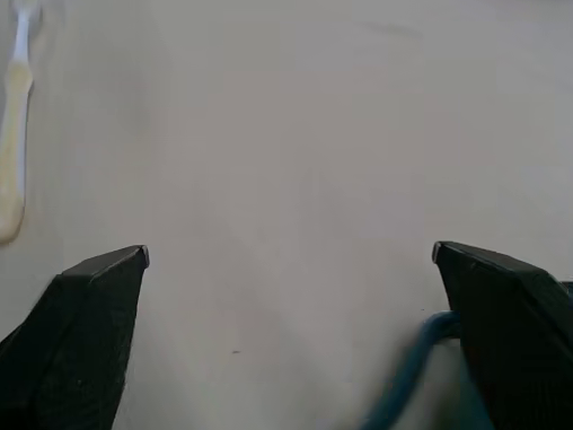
The camera is separated from the spot at (x=46, y=25) by 27.4 cm.
The camera is separated from the spot at (x=34, y=85) by 25.3 cm.
The camera is separated from the spot at (x=554, y=335) by 6.4 cm.
The camera is separated from the spot at (x=42, y=7) by 28.4 cm.
The camera is separated from the spot at (x=52, y=380) by 5.8 cm.
The camera is separated from the spot at (x=34, y=87) by 25.2 cm.
